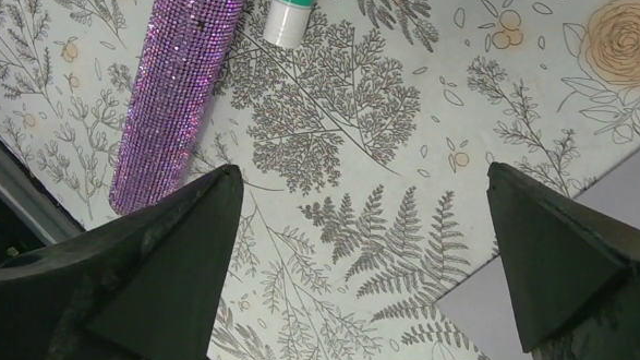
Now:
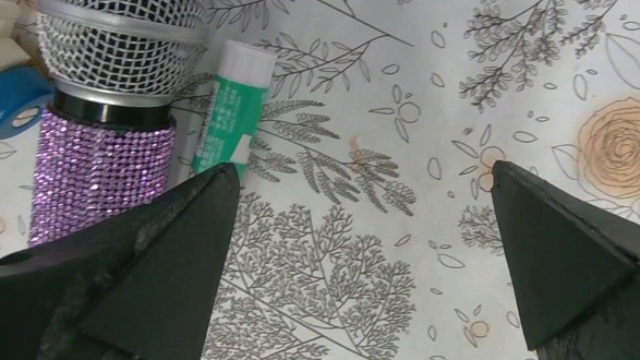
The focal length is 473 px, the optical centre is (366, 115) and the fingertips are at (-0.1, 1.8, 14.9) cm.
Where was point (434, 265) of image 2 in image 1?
[439, 98]
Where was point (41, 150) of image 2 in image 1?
out of view
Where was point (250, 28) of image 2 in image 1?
out of view
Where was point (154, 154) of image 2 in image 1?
out of view
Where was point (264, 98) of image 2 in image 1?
out of view
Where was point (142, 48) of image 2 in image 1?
out of view
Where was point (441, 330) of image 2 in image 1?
[431, 150]
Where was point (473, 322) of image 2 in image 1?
[458, 152]
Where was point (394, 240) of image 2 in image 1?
[413, 68]
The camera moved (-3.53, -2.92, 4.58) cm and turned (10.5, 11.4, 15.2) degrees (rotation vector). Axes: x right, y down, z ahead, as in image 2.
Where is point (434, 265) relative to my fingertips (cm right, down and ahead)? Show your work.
Same point in image 1: (439, 98)
Lens distortion: small
With the camera's turn undone = (439, 98) rotated by (-10.5, -11.4, -15.2) degrees = (350, 178)
Disparity in y = 178 - 265 = -87 px
Pixels from centre = 178 - 115 = 63 px
Depth = (focal length · move down - pixels from centre · move ahead) / disparity = (473 · (-2.92) - 63 · 4.58) / (-87) = (-1381.16 - 288.54) / (-87) = -1669.7 / (-87) = 19.2 cm
Right of the camera = (x - centre x) · depth / focal length = (434 - 366) · 19.2 / 473 = 2.8 cm
Down from the camera = (y - centre y) · depth / focal length = (265 - 115) · 19.2 / 473 = 6.1 cm
Offset = (right, down, depth) - fingertips = (2.8, 6.1, 19.2) - (-0.1, 1.8, 14.9) = (2.9, 4.3, 4.3) cm
Would closing now pinch that exact spot? no
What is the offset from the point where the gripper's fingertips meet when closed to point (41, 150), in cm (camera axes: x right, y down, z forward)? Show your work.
Same point in image 1: out of view, so can't triangulate
Estimated depth ≈ 14.7 cm
Right of the camera = (x - centre x) · depth / focal length = (41 - 366) · 14.7 / 473 = -10.1 cm
Down from the camera = (y - centre y) · depth / focal length = (150 - 115) · 14.7 / 473 = 1.1 cm
Offset = (right, down, depth) - fingertips = (-10.1, 1.1, 14.7) - (-0.1, 1.8, 14.9) = (-10.0, -0.7, -0.2) cm
Would closing now pinch that exact spot? no
